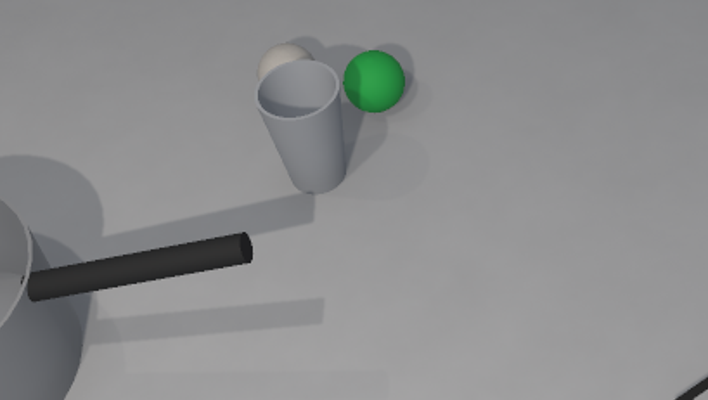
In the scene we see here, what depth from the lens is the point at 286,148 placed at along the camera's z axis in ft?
2.975

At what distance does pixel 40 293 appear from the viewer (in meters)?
0.785

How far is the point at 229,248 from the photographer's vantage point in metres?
0.741

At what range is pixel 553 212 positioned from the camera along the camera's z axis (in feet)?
2.958

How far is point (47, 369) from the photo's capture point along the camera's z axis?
2.706ft

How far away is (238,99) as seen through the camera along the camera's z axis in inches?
41.37

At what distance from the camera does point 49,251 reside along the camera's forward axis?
0.959m

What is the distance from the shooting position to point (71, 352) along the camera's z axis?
859mm

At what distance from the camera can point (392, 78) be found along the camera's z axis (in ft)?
3.192
